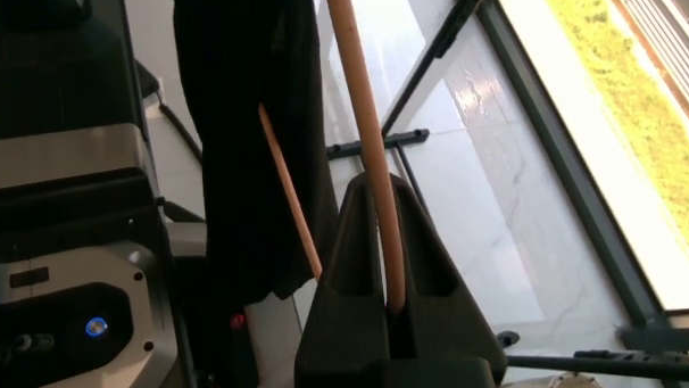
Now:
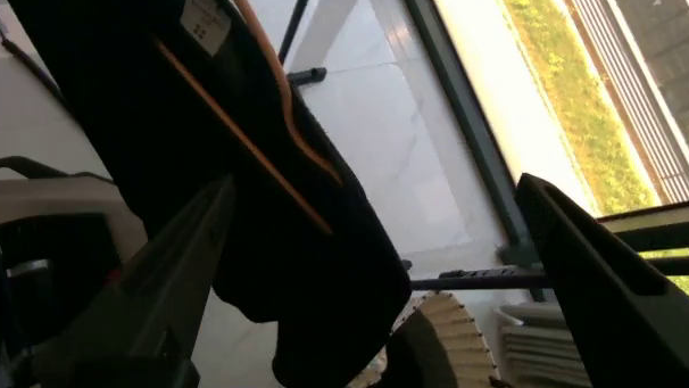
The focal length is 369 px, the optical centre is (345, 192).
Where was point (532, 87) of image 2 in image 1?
[621, 151]
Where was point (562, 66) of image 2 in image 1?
[655, 130]
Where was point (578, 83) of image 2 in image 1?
[676, 148]
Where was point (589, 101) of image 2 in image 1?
out of view
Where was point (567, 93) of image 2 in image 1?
[664, 159]
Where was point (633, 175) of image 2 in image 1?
out of view
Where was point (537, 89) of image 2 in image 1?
[627, 154]
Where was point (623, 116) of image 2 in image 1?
out of view
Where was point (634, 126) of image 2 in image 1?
out of view
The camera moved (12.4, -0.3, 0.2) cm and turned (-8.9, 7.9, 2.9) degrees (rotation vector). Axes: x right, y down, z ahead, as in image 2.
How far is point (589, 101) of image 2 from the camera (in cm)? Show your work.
Match in image 1: out of view, so can't triangulate
Depth: about 192.4 cm
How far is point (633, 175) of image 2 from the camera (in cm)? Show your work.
Match in image 1: out of view, so can't triangulate
Depth: about 182.4 cm
